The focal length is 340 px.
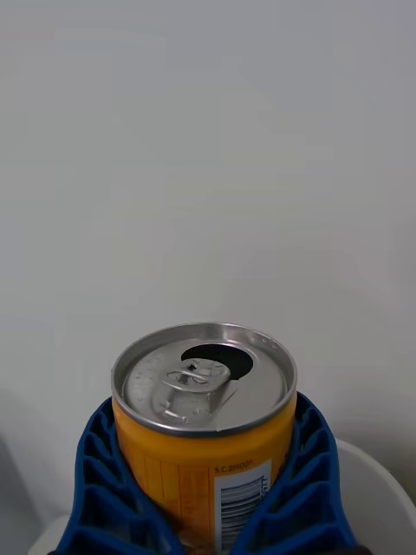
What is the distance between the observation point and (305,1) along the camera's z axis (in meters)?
0.215

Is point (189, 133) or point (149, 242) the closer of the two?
point (189, 133)

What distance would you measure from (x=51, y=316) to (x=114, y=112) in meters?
0.242

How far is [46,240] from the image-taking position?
1.199 ft

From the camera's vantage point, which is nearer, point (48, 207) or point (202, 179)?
point (202, 179)

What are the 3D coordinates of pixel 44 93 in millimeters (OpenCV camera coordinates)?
(-147, -168, 305)

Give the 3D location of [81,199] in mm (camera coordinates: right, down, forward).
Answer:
(-123, -77, 333)

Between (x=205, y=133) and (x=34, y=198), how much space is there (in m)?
0.200

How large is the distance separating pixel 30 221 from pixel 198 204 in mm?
196

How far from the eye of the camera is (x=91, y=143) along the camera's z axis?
307mm

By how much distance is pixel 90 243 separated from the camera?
13.65 inches

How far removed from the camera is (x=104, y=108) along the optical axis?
0.291 metres

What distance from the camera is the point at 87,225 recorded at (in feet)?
1.118

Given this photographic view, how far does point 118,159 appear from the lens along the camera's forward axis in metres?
0.304

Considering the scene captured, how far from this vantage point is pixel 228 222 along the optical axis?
0.944ft

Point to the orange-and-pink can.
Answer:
[206,421]

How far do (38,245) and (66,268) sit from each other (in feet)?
0.134

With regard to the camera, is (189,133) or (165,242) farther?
(165,242)
